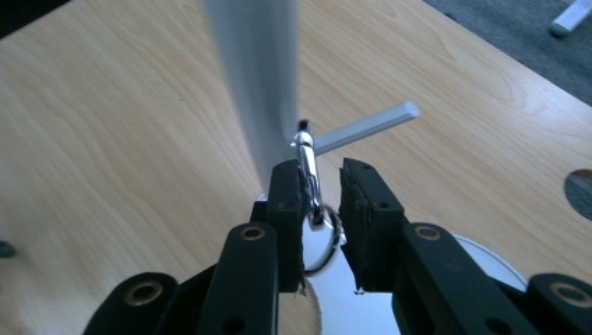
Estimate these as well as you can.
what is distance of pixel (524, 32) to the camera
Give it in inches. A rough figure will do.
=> approx. 46 inches
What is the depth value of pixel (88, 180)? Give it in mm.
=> approx. 279 millimetres
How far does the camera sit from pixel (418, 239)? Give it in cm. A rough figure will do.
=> approx. 7 centimetres
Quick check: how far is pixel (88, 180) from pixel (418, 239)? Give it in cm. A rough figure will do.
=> approx. 30 centimetres
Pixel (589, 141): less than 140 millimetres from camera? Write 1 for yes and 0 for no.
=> 0
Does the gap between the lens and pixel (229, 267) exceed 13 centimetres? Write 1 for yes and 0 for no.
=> 0
